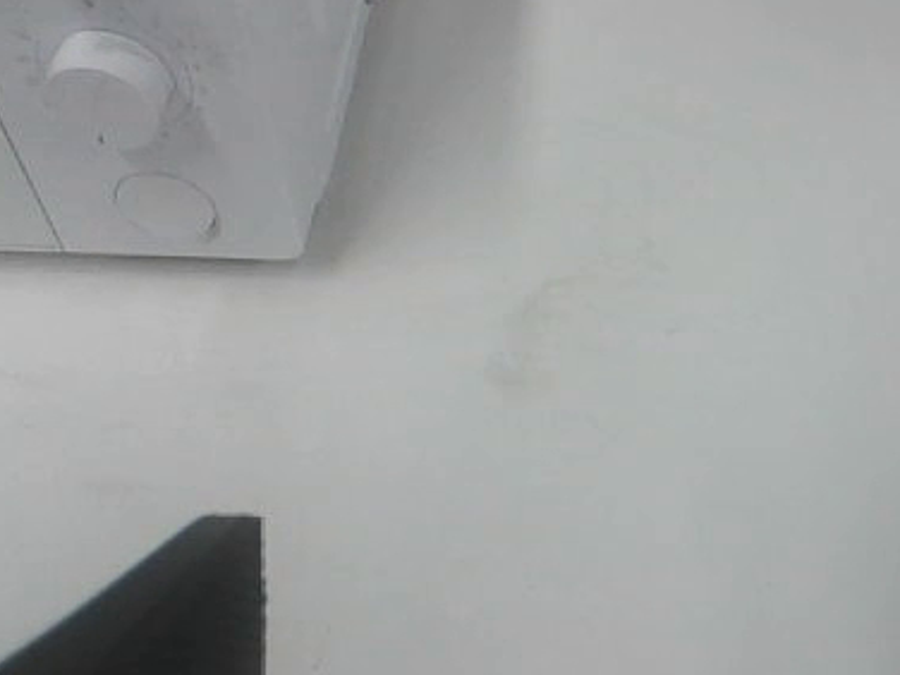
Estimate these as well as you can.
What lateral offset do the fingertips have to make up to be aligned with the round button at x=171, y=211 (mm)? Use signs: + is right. -146
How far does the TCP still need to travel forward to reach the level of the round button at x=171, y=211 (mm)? 311
